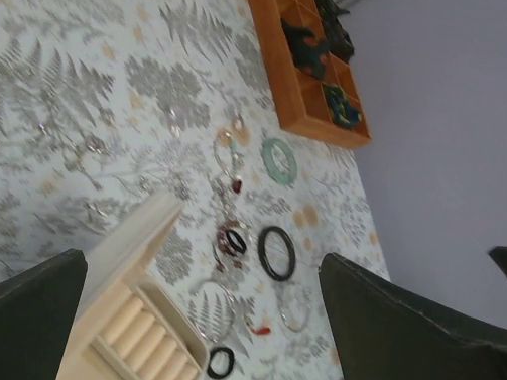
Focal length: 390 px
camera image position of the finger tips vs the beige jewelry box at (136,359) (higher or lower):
Higher
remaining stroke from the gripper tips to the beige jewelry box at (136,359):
1 in
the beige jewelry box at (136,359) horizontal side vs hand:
Left
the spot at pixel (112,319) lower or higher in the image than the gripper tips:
Lower
